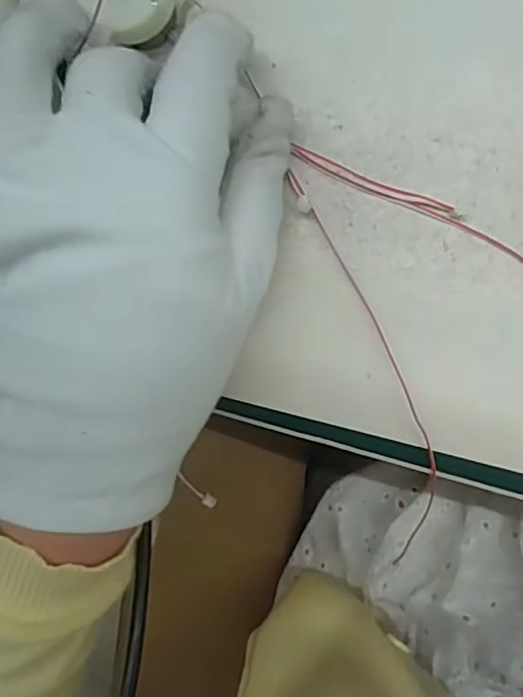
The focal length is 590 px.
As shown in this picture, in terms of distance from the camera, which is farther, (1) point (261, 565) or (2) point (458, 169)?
(1) point (261, 565)

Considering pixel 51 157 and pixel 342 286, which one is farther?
pixel 342 286

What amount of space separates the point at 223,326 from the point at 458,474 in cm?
10.0

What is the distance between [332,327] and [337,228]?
0.117ft

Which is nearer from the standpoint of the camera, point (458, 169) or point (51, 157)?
point (51, 157)

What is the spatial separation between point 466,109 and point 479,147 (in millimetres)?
14

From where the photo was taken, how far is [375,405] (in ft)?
0.680

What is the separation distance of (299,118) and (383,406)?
0.108m

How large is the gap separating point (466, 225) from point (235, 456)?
22.7 centimetres

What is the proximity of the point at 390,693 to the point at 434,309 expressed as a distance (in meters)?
0.151

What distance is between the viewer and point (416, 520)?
335 millimetres

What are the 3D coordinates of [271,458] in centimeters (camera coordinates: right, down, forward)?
(0.7, 7.0, 39.0)

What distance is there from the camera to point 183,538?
14.11 inches

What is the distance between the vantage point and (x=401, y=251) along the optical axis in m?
0.203

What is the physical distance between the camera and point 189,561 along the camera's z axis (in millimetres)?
363

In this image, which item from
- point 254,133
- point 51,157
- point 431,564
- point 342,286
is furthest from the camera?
point 431,564

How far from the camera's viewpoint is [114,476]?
16.7 centimetres

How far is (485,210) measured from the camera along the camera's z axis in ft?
0.653

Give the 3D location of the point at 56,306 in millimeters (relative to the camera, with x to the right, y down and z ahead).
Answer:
(-54, -12, 159)

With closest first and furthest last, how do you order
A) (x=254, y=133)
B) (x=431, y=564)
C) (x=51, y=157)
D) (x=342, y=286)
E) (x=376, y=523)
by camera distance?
(x=51, y=157) → (x=254, y=133) → (x=342, y=286) → (x=431, y=564) → (x=376, y=523)

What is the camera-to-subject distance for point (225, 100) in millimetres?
171

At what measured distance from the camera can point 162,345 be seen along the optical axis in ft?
0.534

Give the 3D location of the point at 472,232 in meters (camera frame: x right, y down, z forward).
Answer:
(0.074, -0.041, 0.199)
